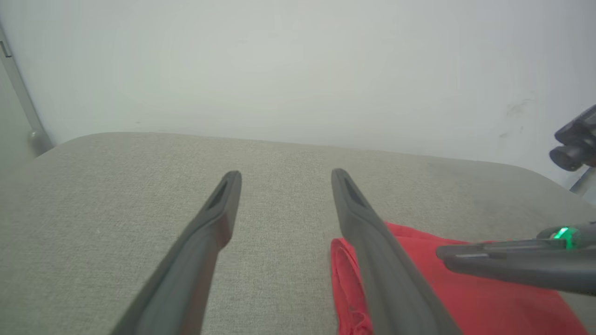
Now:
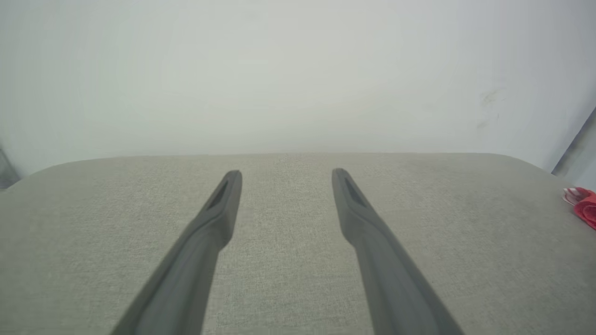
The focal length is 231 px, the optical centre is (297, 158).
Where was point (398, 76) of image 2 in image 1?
[427, 78]
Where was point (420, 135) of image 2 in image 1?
[441, 139]
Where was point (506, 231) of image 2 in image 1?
[522, 239]
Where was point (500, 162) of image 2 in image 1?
[521, 174]
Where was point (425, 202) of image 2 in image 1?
[445, 203]
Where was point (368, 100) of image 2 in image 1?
[394, 100]
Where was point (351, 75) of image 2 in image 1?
[380, 73]
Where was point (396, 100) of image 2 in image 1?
[422, 102]
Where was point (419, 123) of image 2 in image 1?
[442, 127]
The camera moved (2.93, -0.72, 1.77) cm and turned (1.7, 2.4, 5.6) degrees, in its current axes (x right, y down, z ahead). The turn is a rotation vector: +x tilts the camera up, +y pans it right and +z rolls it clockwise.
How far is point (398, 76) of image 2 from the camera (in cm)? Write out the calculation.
Same point in image 1: (427, 78)
Lens distortion: small
Without the rotation = (427, 78) rotated by (-1.7, -2.4, -5.6) degrees = (406, 76)
Disparity in x = 406 − 398 = 8 px, too small to triangulate
Estimated depth ≈ 61.5 cm
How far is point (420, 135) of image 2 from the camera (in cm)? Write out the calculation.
Same point in image 1: (441, 139)
Lens distortion: small
Without the rotation = (441, 139) rotated by (-1.7, -2.4, -5.6) degrees = (425, 133)
Disparity in x = 425 − 420 = 5 px, too small to triangulate
Estimated depth ≈ 71.6 cm
